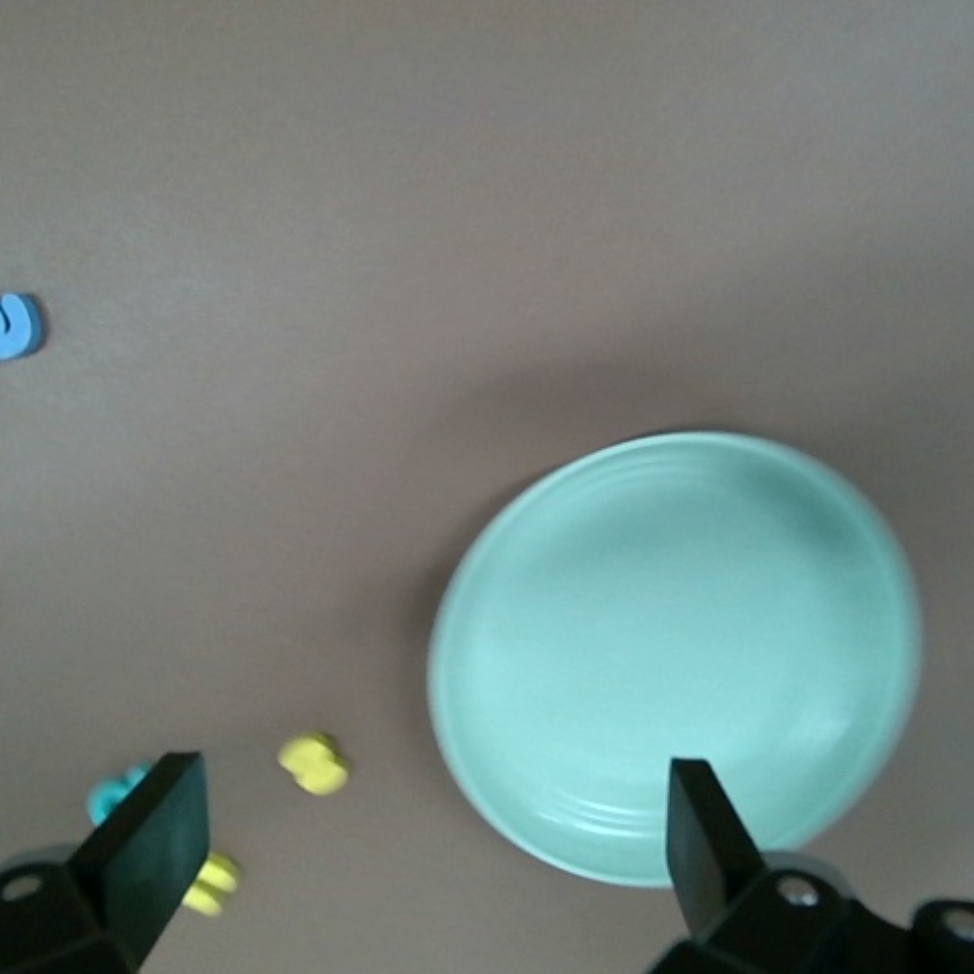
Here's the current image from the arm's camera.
Question: Looking at this frame, how far are the fingertips from the round mint-green plate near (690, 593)?
Answer: 196 mm

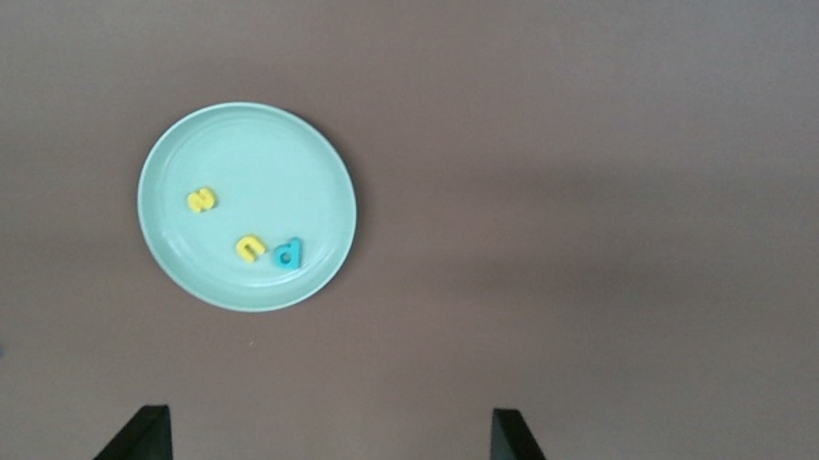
Question: Looking at this frame, how far are the fingertips from the round mint-green plate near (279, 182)?
Answer: 368 mm

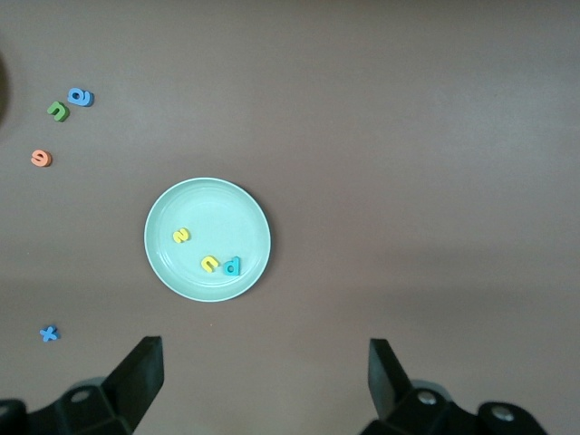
Question: Looking at this frame, how far are the fingertips from the round mint-green plate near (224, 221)?
Answer: 416 mm

